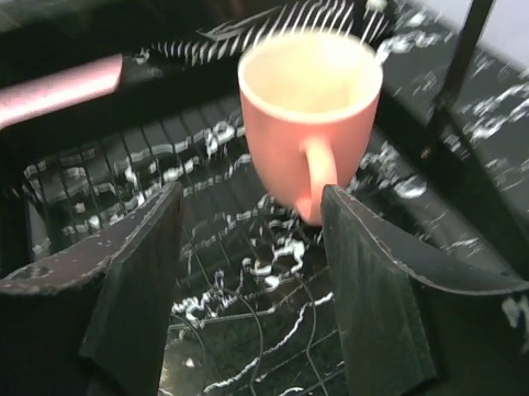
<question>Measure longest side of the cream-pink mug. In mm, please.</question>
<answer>115</answer>
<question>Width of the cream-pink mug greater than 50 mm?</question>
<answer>yes</answer>
